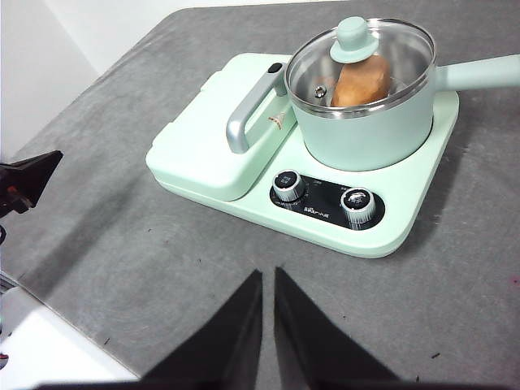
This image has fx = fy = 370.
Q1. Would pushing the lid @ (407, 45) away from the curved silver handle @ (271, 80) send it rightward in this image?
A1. Yes

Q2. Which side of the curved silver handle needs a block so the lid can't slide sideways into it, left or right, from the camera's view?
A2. Right

